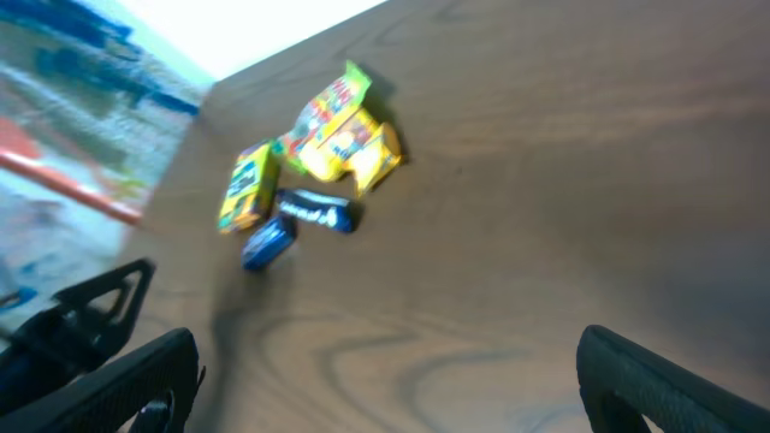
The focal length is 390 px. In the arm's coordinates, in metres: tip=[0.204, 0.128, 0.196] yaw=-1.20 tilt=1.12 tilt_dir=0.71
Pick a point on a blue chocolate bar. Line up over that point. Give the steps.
Blue chocolate bar: pixel (273, 236)
Going straight down, the gripper lands at: (576, 426)
Error right in the picture ~ -0.290 m
Error up in the picture ~ 0.220 m
Picture right, in the arm's axes = (cos(yaw), sin(yaw)) = (cos(-1.20), sin(-1.20)) = (0.362, -0.932)
Picture up, in the arm's axes = (-sin(yaw), cos(yaw)) = (0.932, 0.362)
Move = error right * picture right + error up * picture up = -0.290 * (0.362, -0.932) + 0.220 * (0.932, 0.362) = (0.100, 0.350) m
Goal = tip + move = (0.204, 0.128) + (0.100, 0.350) = (0.304, 0.478) m
Distance to move = sqrt(0.100**2 + 0.350**2) = 0.364 m
Lined up to begin with (within 0.02 m)? 0.364 >= 0.02, so no
